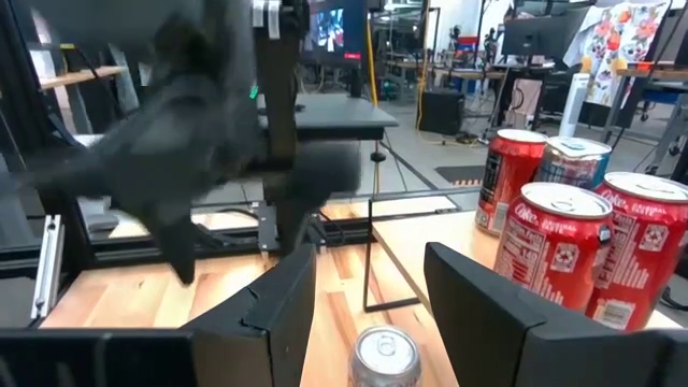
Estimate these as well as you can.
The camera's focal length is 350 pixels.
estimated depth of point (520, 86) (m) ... 3.615
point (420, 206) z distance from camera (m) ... 0.776
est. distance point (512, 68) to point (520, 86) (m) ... 0.210
